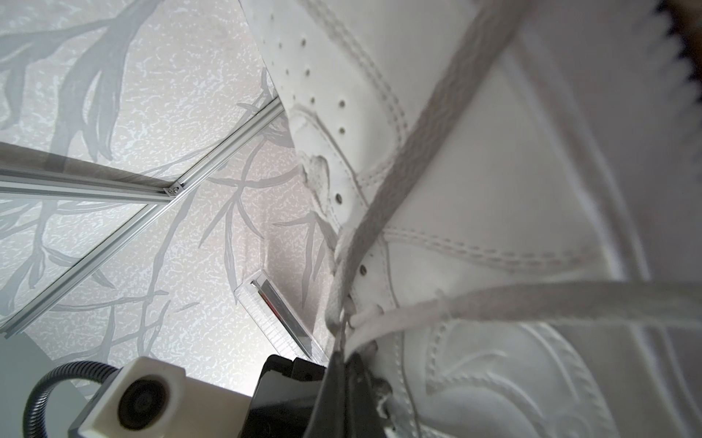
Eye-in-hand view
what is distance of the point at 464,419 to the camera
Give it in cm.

It's roughly 7 cm from the lens.

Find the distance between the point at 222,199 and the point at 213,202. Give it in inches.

Around 1 in, point to point.

